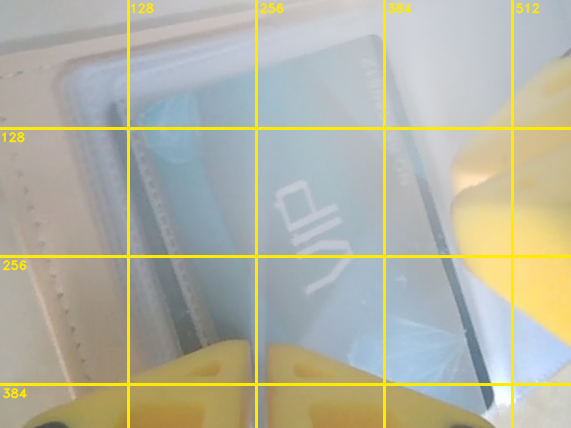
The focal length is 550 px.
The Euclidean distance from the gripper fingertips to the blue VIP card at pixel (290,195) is 3.4 centimetres.
